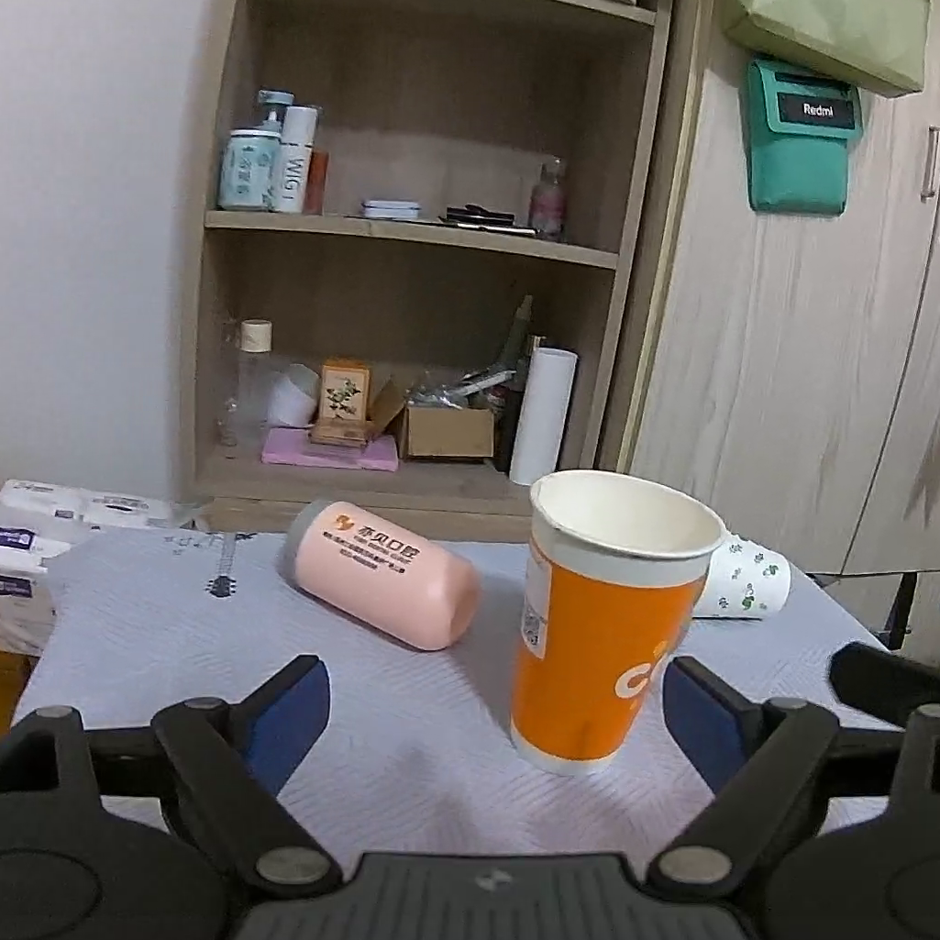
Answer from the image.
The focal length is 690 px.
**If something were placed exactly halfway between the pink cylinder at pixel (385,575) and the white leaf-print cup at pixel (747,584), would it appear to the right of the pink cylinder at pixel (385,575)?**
yes

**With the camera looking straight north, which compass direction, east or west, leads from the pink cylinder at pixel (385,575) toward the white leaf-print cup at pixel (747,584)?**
east

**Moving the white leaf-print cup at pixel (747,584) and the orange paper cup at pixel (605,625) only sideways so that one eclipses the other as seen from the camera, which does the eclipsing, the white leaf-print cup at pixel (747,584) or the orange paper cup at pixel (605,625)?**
the orange paper cup

